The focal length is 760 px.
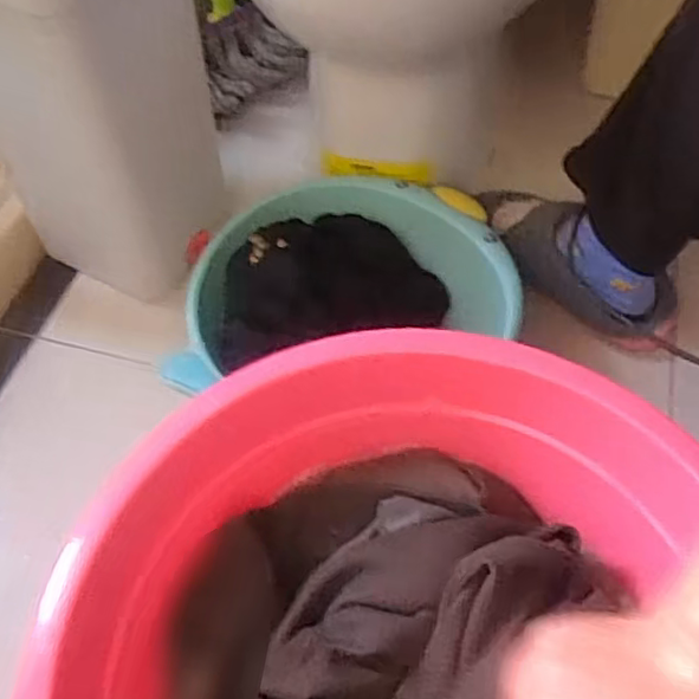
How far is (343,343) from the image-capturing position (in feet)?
1.718

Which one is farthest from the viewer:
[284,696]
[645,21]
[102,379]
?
[645,21]

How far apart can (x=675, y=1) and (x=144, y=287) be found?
2.198 feet

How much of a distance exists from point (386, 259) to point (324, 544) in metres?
0.268

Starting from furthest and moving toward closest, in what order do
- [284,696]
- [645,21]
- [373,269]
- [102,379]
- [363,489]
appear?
[645,21], [102,379], [373,269], [363,489], [284,696]

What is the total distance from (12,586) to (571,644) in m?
0.503

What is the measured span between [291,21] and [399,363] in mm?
277

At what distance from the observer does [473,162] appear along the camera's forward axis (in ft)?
3.286

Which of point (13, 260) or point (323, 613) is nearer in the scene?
point (323, 613)

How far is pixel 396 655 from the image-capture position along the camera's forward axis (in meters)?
0.464

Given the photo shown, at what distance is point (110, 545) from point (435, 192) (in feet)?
1.449

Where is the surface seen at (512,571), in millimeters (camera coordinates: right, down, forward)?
(95, 129, 454)

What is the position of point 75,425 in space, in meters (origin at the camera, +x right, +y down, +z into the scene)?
(-0.256, 0.070, 0.711)

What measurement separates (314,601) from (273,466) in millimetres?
107

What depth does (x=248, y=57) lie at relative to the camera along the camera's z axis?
0.948 metres

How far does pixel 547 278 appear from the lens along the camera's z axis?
0.743 metres

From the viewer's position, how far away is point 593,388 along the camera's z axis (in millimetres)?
501

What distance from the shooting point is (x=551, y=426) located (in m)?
0.530

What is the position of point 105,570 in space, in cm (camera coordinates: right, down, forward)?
(-14.9, 13.4, 47.1)

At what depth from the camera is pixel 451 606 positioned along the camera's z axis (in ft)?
1.529

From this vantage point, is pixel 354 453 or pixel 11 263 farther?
pixel 11 263

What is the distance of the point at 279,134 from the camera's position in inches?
37.71

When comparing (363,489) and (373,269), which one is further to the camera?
(373,269)
